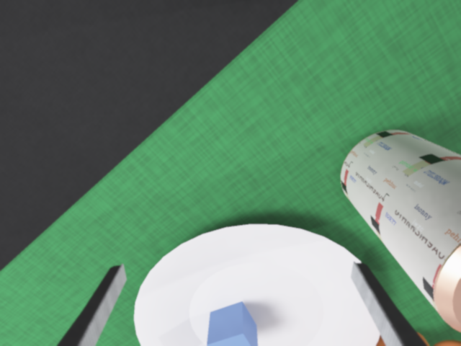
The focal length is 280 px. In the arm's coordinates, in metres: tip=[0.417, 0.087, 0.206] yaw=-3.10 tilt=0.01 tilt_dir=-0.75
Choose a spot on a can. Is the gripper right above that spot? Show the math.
Can: pixel (413, 210)
Spot straight below the gripper: (237, 152)
Gap right in the picture ~ 0.083 m
Gap up in the picture ~ -0.001 m
Picture right, in the arm's axes = (cos(yaw), sin(yaw)) = (cos(-3.10), sin(-3.10)) = (-0.999, -0.042)
Picture up, in the arm's axes = (-sin(yaw), cos(yaw)) = (0.042, -0.999)
Move = gap right * picture right + gap up * picture up = 0.083 * (-0.999, -0.042) + (-0.001) * (0.042, -0.999) = (-0.083, -0.002) m
New position = tip + move = (0.417, 0.087) + (-0.083, -0.002) = (0.334, 0.085) m
Distance to move = sqrt((-0.083)**2 + (-0.002)**2) = 0.083 m
Lined up (within 0.02 m)? 0.083 >= 0.02, so no
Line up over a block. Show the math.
Block: pixel (232, 326)
Spot straight below the gripper: (237, 152)
Gap right in the picture ~ -0.007 m
Gap up in the picture ~ -0.150 m
Picture right, in the arm's axes = (cos(yaw), sin(yaw)) = (cos(-3.10), sin(-3.10)) = (-0.999, -0.042)
Picture up, in the arm's axes = (-sin(yaw), cos(yaw)) = (0.042, -0.999)
Move = gap right * picture right + gap up * picture up = -0.007 * (-0.999, -0.042) + (-0.150) * (0.042, -0.999) = (0.001, 0.150) m
New position = tip + move = (0.417, 0.087) + (0.001, 0.150) = (0.418, 0.237) m
Distance to move = sqrt(0.001**2 + 0.150**2) = 0.150 m
Already lined up (within 0.02 m)? 0.150 >= 0.02, so no
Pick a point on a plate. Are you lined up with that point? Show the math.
Plate: pixel (263, 276)
Spot straight below the gripper: (237, 152)
Gap right in the picture ~ 0.021 m
Gap up in the picture ~ -0.117 m
Picture right, in the arm's axes = (cos(yaw), sin(yaw)) = (cos(-3.10), sin(-3.10)) = (-0.999, -0.042)
Picture up, in the arm's axes = (-sin(yaw), cos(yaw)) = (0.042, -0.999)
Move = gap right * picture right + gap up * picture up = 0.021 * (-0.999, -0.042) + (-0.117) * (0.042, -0.999) = (-0.026, 0.116) m
New position = tip + move = (0.417, 0.087) + (-0.026, 0.116) = (0.391, 0.203) m
Distance to move = sqrt((-0.026)**2 + 0.116**2) = 0.119 m
Lined up (within 0.02 m)? 0.119 >= 0.02, so no
